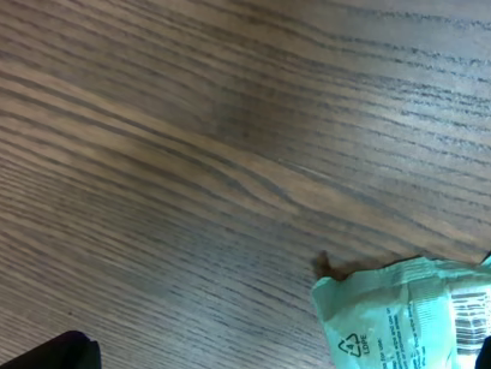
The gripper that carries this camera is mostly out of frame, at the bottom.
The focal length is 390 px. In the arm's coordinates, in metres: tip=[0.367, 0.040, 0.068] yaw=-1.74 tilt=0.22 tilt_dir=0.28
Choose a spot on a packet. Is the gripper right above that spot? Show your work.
Packet: pixel (411, 316)
Where the gripper would land: (295, 250)
Error right in the image ≈ 0.046 m
Error up in the image ≈ -0.019 m
Image right, in the arm's axes = (cos(yaw), sin(yaw)) = (cos(-1.74), sin(-1.74)) = (-0.168, -0.986)
Image up, in the arm's axes = (-sin(yaw), cos(yaw)) = (0.986, -0.168)
Move = error right × image right + error up × image up = 0.046 × (-0.168, -0.986) + (-0.019) × (0.986, -0.168) = (-0.026, -0.042) m
Goal = tip + move = (0.367, 0.040) + (-0.026, -0.042) = (0.341, -0.002) m
Distance to move = √((-0.026)² + (-0.042)²) = 0.049 m
Lined up (within 0.02 m)? 0.049 ≥ 0.02, so no
